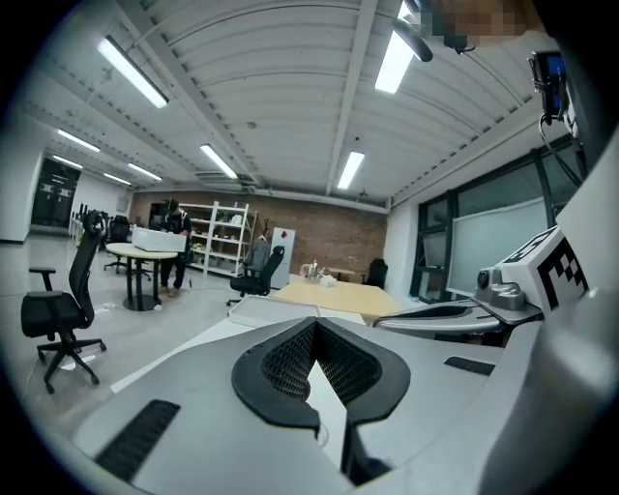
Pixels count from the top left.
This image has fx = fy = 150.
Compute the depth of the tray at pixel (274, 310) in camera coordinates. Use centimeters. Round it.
Roughly 64 centimeters.
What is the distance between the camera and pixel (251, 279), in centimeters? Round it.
Maybe 183 centimeters.
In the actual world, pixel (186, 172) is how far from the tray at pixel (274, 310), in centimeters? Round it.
Roughly 472 centimeters.
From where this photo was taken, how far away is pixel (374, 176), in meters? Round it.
It's about 2.84 meters away.
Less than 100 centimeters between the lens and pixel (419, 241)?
Nope
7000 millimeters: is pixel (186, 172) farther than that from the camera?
Nope
